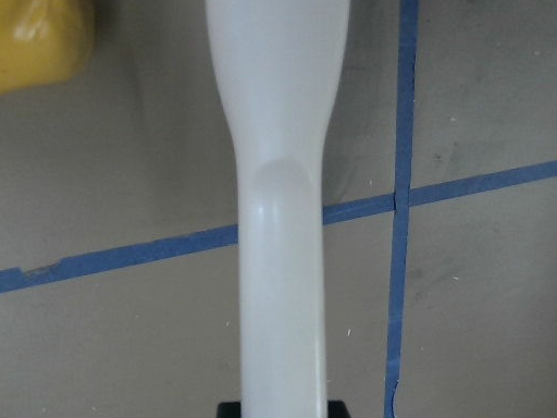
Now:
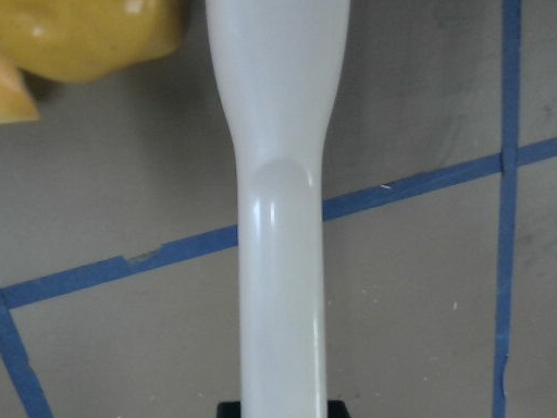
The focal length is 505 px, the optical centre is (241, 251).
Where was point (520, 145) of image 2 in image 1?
[412, 187]
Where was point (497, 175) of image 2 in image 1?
[390, 214]
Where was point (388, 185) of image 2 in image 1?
hidden
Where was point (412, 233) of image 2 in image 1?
hidden
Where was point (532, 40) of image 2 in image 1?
[425, 94]
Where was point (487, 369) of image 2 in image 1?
[379, 393]
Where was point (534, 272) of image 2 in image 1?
[423, 304]
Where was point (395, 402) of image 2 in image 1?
out of view
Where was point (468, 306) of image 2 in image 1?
[361, 333]
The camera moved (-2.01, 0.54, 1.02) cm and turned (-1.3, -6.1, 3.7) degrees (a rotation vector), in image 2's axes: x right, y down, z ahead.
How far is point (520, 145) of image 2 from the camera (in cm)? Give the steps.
Same point in image 1: (412, 187)
Lens distortion: small
Corrected for the turn = (412, 187) rotated by (1.3, 6.1, -3.7) degrees = (470, 159)
Disparity in x = 470 - 520 = -50 px
Pixels from centre = 470 - 241 = 229 px
Depth = (focal length · move right - pixels from centre · move ahead) / disparity = (505 · (-2.01) - 229 · 1.02) / (-50) = (-1015.05 - 233.58) / (-50) = -1248.63 / (-50) = 25.0 cm
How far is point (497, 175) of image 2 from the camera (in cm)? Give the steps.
Same point in image 1: (390, 214)
Lens distortion: small
Corrected for the turn = (390, 214) rotated by (1.3, 6.1, -3.7) degrees = (448, 189)
Disparity in x = 448 - 497 = -49 px
Pixels from centre = 448 - 241 = 207 px
Depth = (focal length · move right - pixels from centre · move ahead) / disparity = (505 · (-2.01) - 207 · 1.02) / (-49) = (-1015.05 - 211.14) / (-49) = -1226.19 / (-49) = 25.0 cm
